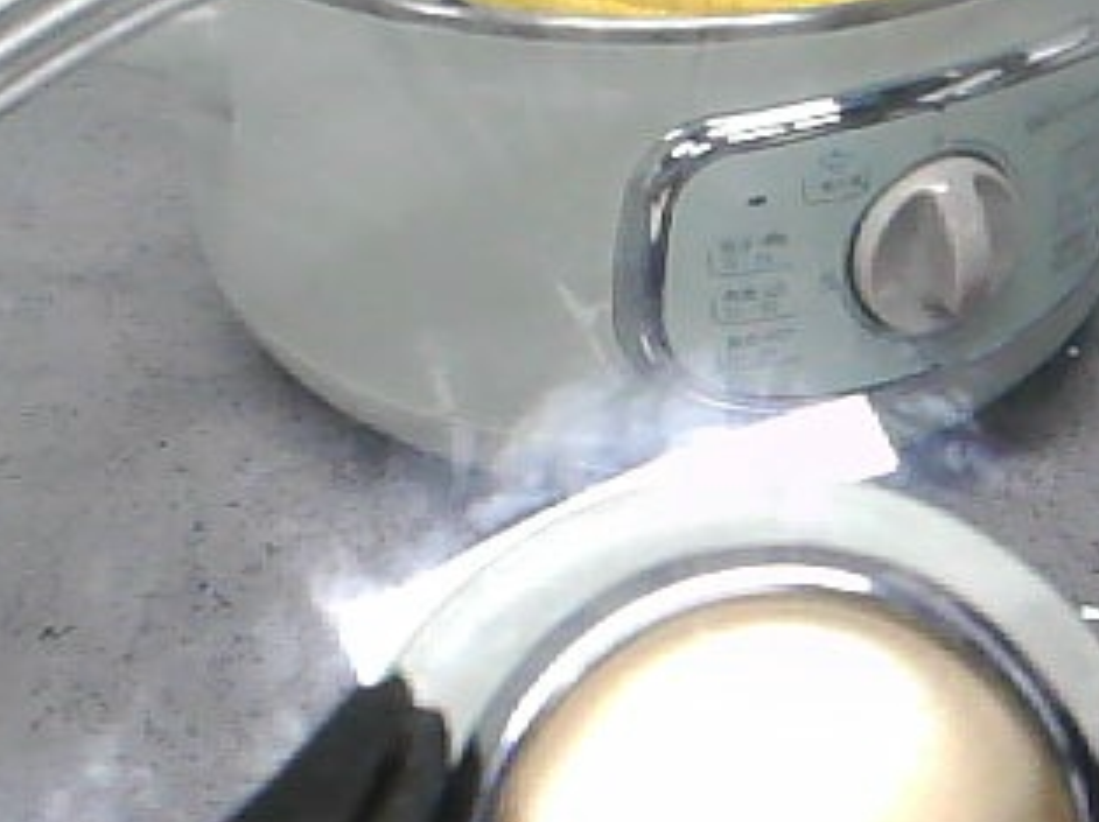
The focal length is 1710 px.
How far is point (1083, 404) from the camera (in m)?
0.449
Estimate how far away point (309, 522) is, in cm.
40.9
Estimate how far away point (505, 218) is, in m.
0.347
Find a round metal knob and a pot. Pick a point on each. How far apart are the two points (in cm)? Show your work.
Round metal knob: at (939, 232), depth ~ 36.5 cm
Pot: at (862, 190), depth ~ 35.2 cm
Gap in the image plane ~ 1.8 cm
Depth gap = 36.5 - 35.2 = 1.3 cm
Straight-line distance = sqrt(gap in the image plane**2 + depth gap**2) = sqrt(1.8**2 + 1.3**2) = 2.2 cm
